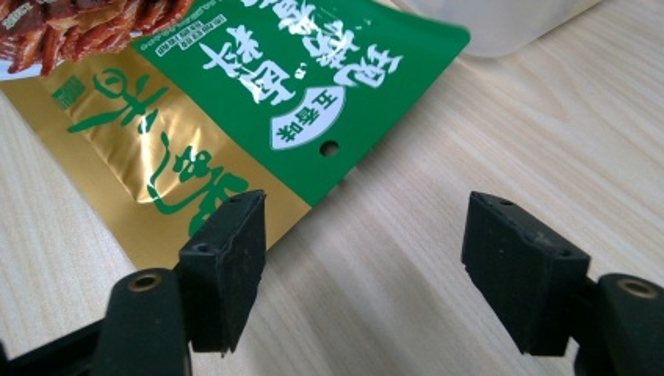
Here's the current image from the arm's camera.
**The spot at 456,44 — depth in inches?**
6.3 inches

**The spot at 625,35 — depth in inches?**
7.0 inches

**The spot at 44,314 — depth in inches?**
4.8 inches

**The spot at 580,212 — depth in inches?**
5.4 inches

